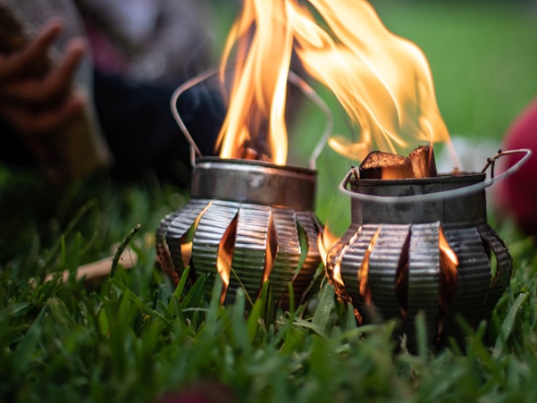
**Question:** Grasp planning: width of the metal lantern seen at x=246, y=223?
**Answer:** 0.103 m.

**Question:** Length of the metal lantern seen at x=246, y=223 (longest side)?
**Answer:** 0.147 m.

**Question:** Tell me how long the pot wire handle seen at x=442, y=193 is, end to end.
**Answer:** 0.119 m.

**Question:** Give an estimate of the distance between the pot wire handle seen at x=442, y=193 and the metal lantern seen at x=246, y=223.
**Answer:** 0.133 m.

